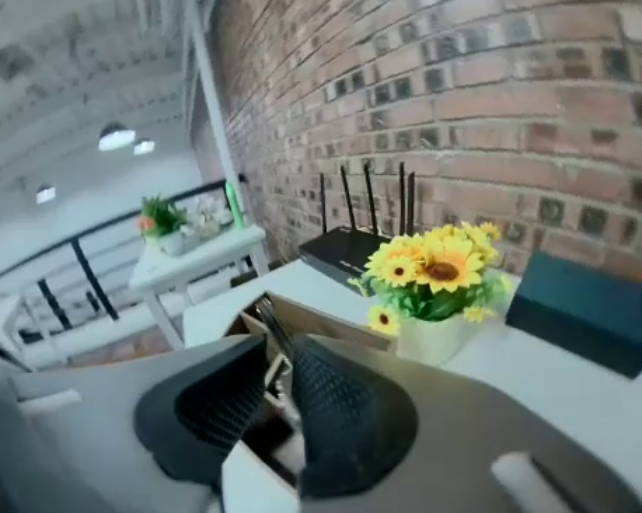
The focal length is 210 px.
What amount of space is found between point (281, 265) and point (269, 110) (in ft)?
3.527

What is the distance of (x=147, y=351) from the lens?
126.6cm

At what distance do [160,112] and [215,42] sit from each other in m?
3.376

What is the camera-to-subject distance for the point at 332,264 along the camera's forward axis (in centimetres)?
47.2

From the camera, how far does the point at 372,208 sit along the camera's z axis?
1.797 feet

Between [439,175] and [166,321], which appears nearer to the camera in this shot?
[439,175]

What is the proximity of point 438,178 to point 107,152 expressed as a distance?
17.698 feet

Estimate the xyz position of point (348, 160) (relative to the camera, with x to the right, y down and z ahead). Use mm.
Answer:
(93, -302, 636)

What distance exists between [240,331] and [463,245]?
0.297 meters

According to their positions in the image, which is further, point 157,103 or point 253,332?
point 157,103

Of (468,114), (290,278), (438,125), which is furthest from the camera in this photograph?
(290,278)

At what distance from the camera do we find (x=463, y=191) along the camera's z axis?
1.322 ft

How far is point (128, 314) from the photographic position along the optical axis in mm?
1545

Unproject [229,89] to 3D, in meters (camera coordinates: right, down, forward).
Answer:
(-0.631, -1.217, 1.163)

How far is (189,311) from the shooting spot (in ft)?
1.510

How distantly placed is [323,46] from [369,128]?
0.309 metres

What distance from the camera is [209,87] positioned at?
3.470 ft

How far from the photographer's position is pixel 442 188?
44.0 cm

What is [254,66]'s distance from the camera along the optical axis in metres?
0.792

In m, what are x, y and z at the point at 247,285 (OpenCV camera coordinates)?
(-0.190, 0.078, 0.530)

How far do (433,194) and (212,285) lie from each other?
1890 mm

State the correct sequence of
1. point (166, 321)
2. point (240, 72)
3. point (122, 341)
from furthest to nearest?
point (122, 341)
point (240, 72)
point (166, 321)

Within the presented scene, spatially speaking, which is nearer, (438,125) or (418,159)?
(438,125)
